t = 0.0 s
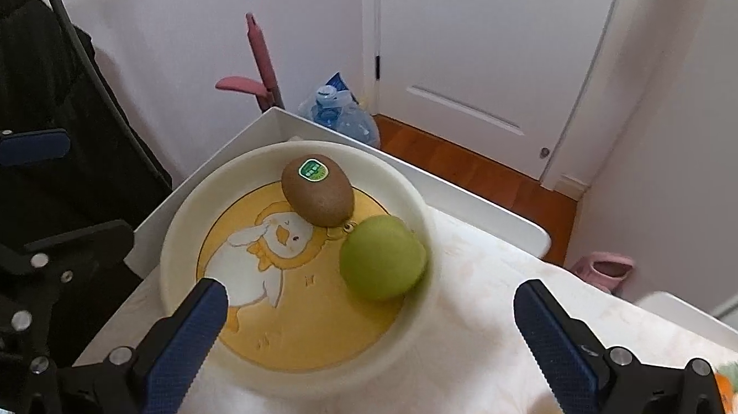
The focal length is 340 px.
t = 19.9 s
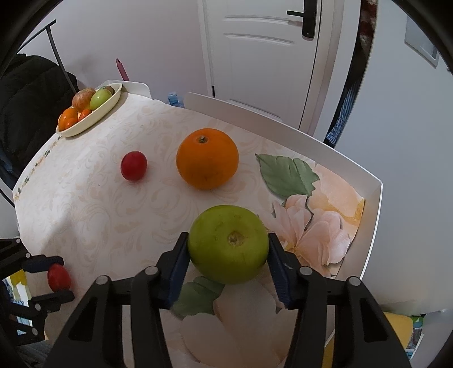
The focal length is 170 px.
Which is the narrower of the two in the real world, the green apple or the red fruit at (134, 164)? the red fruit
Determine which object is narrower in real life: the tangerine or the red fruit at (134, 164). the red fruit
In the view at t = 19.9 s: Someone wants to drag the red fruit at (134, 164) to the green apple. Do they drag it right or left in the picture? right
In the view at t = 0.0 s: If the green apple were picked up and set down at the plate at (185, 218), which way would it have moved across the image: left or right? left
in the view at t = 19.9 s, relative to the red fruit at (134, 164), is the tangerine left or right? right
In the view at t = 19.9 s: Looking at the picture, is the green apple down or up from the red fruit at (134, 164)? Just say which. down
